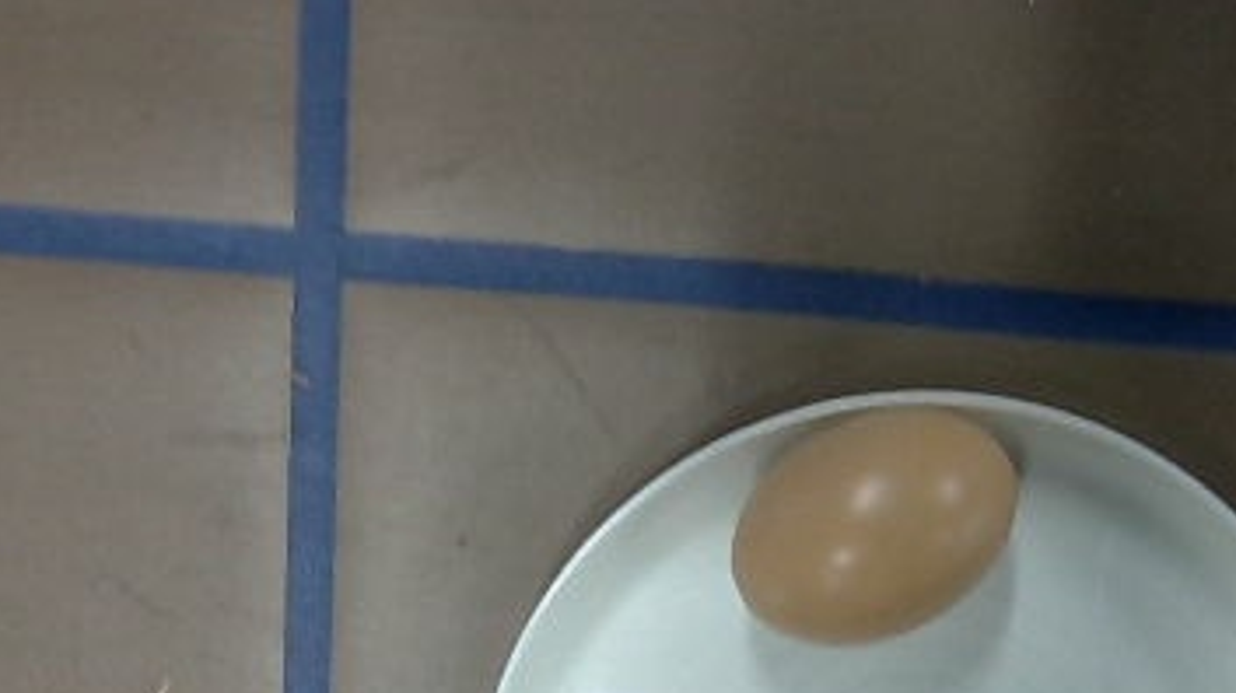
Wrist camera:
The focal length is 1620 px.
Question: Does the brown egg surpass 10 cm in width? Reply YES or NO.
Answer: NO.

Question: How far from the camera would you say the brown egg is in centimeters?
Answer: 30.5

